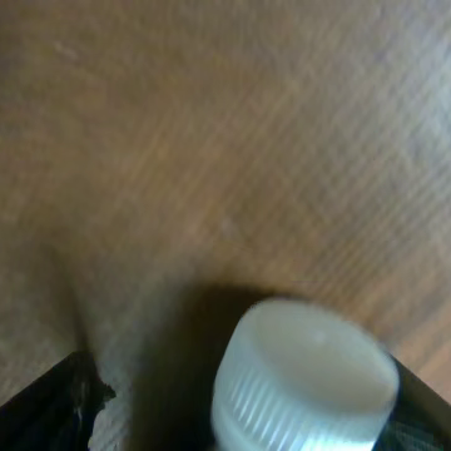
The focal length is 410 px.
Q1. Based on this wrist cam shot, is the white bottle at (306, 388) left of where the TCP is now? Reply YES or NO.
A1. NO.

